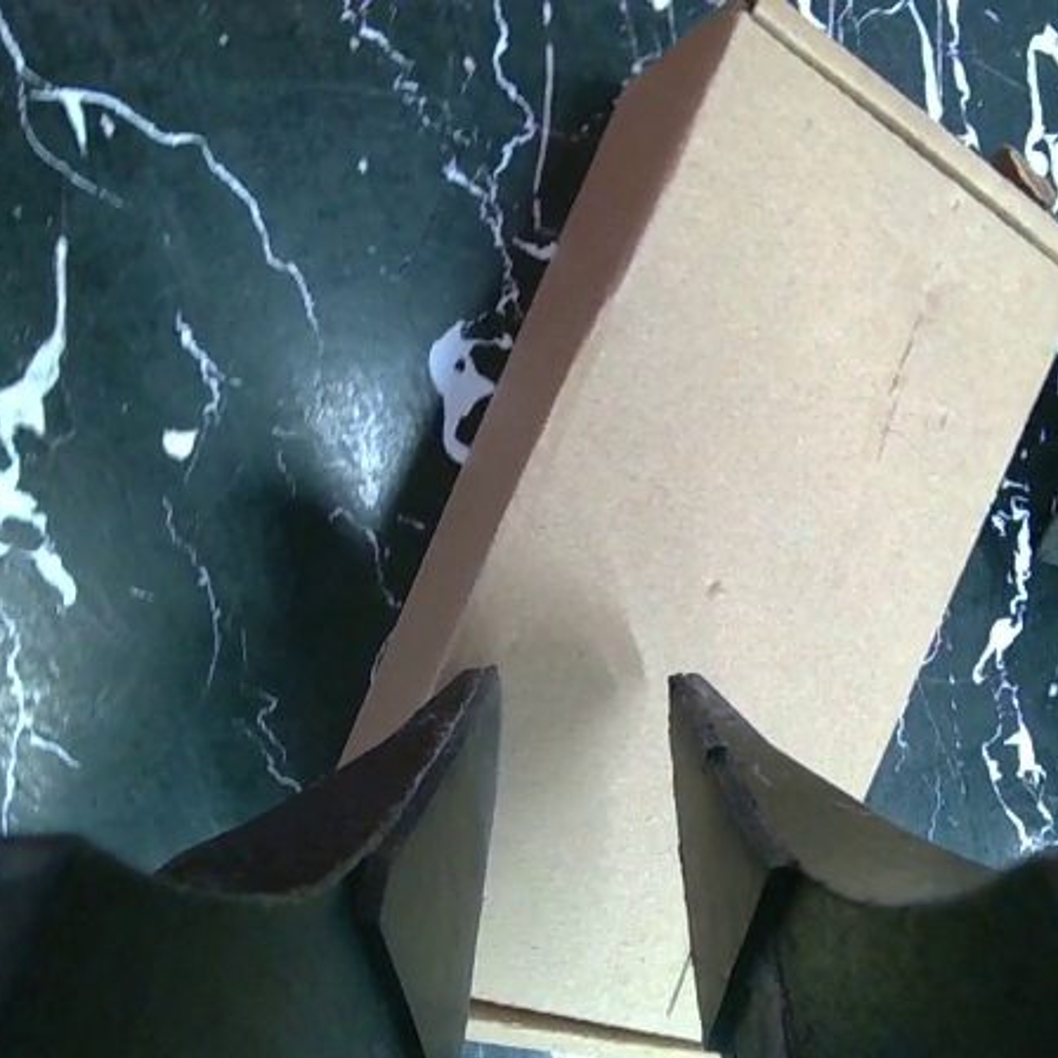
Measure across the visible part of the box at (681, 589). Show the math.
Real size ~ 18.1 cm
Opposite edges: (488, 1037), (896, 92)
Size in pixels = sqrt((896 - 488)**2 + (1037 - 92)**2) = 1029 px
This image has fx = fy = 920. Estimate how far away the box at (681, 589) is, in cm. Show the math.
Distance from the camera = focal length * real size / size in pixels = 920 * 18.1 / 1029 = 16.2 cm
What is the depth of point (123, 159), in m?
0.161
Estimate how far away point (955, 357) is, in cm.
17.5
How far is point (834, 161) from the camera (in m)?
0.158
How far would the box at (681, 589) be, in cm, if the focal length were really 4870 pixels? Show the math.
Distance from the camera = focal length * real size / size in pixels = 4870 * 18.1 / 1029 = 85.7 cm
